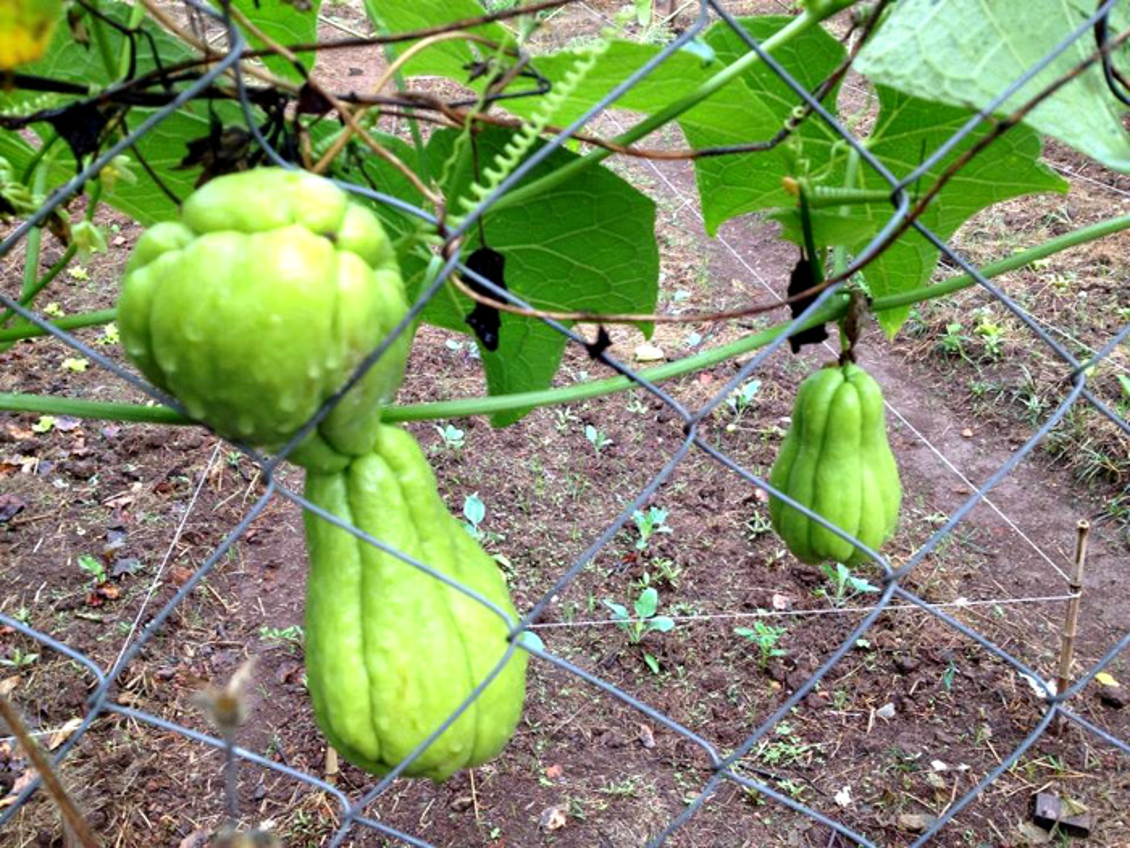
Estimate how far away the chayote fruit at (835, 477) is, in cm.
116.0
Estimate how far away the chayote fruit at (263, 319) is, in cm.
60.0
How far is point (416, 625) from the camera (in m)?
0.789
